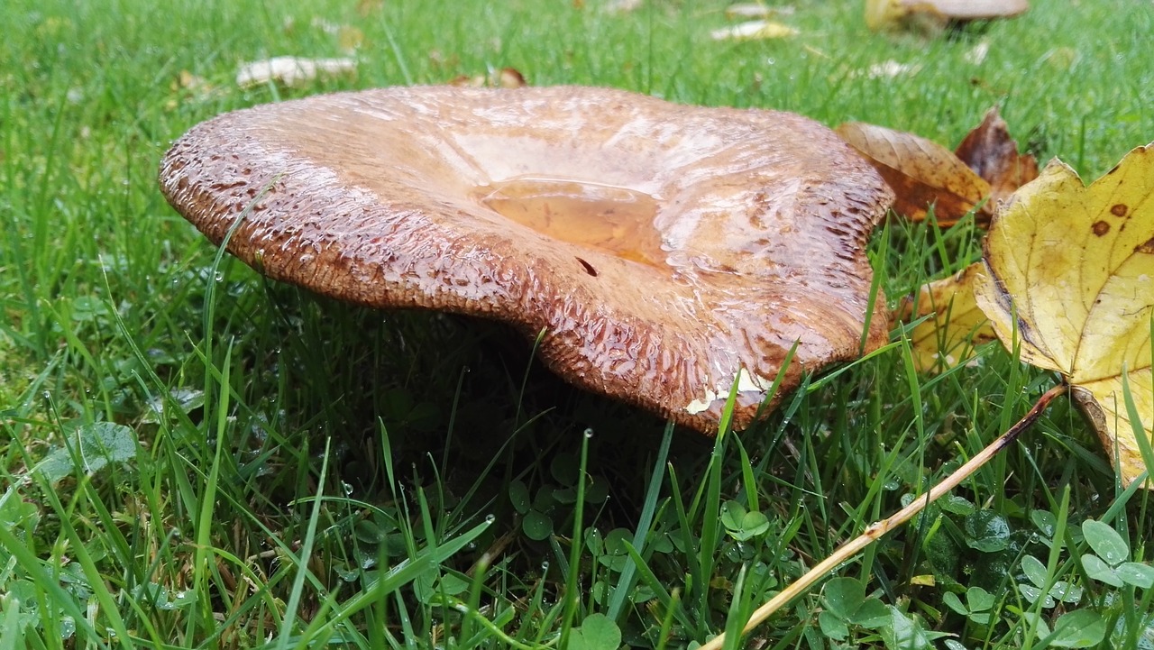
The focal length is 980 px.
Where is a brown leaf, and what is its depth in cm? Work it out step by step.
Location: (920, 173)
Edge pixels: (841, 124), (989, 216)
Apparent size = sqrt((989 - 841)^2 + (216 - 124)^2) = 174 px
Actual size ≈ 4.6 cm
Depth = focal length * actual size / apparent size = 980 * 4.6 / 174 = 25.9 cm
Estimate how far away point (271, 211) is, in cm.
16.4
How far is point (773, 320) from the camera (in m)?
0.169
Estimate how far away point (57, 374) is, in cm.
21.5
